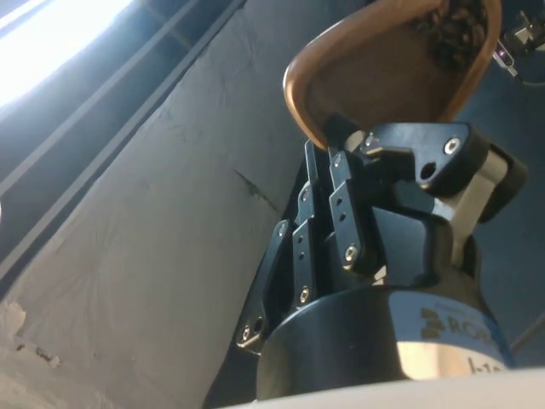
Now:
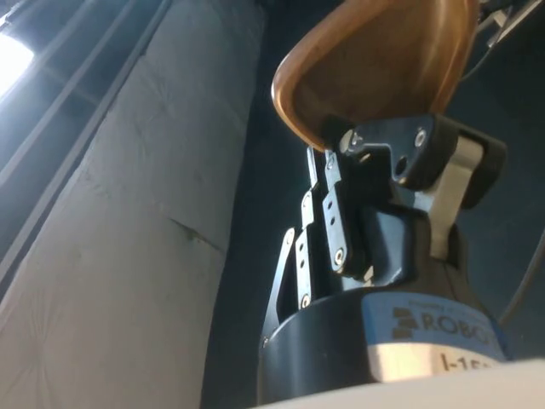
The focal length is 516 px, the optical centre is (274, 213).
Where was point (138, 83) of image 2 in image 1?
[232, 35]
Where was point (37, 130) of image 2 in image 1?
[130, 63]
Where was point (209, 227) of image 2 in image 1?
[270, 187]
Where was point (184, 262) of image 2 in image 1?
[240, 214]
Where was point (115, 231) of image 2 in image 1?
[183, 171]
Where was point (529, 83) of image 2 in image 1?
out of view
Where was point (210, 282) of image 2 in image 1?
[261, 239]
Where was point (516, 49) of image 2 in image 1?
out of view
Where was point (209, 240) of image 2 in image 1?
[268, 199]
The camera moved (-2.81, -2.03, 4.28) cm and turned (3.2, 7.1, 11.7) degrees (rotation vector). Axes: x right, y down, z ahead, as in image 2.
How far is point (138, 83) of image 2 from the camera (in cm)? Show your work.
Match in image 1: (232, 35)
Lens distortion: small
Corrected for the turn = (232, 35) rotated by (-3.2, -7.1, -11.7) degrees = (136, 82)
Disparity in x = 136 - 138 = -2 px, too small to triangulate
Depth by eye: about 279.2 cm
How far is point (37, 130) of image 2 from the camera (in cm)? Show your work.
Match in image 1: (130, 63)
Lens distortion: small
Corrected for the turn = (130, 63) rotated by (-3.2, -7.1, -11.7) degrees = (35, 127)
Disparity in y = 127 - 130 = -3 px, too small to triangulate
Depth by eye: about 213.0 cm
